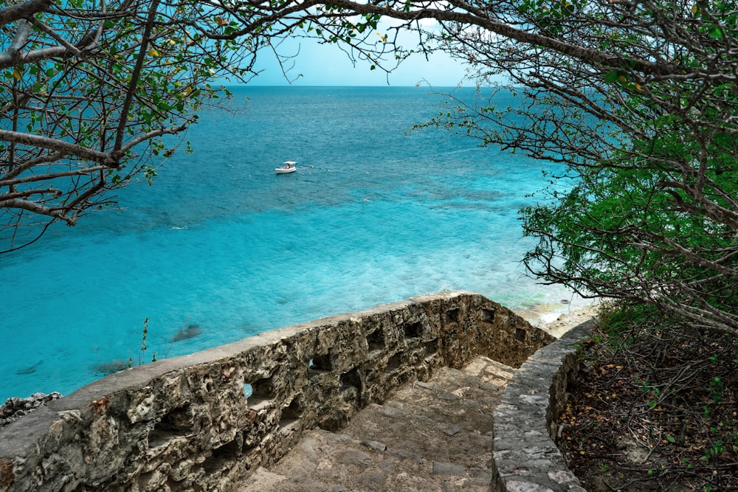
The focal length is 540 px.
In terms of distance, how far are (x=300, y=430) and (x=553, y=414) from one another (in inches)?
97.3

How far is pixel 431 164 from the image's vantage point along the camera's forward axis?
48031 millimetres

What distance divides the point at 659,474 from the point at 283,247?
2343 centimetres

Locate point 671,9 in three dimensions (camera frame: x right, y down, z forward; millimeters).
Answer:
(1714, -1344, 3062)

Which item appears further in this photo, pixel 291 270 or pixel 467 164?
pixel 467 164

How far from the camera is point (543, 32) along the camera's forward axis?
13.6ft

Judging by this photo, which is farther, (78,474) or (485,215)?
(485,215)

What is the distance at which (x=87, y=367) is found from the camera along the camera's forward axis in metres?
15.6

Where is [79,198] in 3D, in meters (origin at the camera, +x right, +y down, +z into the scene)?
(-2.38, -0.39, 4.43)

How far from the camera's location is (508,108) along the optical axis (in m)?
6.28

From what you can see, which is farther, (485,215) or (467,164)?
(467,164)

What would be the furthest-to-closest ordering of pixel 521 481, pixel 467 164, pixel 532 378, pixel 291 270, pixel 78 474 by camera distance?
pixel 467 164 → pixel 291 270 → pixel 532 378 → pixel 521 481 → pixel 78 474

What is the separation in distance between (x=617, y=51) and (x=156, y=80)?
15.2 ft

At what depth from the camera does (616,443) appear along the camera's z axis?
5508 mm

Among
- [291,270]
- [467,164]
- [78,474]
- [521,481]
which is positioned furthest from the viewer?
[467,164]

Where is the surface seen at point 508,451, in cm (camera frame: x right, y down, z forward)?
(105, 155, 406)

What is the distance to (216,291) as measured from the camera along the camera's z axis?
21641 mm

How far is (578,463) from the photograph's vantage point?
5.29 m

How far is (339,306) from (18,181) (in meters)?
16.3

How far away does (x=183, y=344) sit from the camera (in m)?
17.2

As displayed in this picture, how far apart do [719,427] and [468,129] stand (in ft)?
12.7

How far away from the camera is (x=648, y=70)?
2828 millimetres

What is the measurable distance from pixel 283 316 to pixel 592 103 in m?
16.4
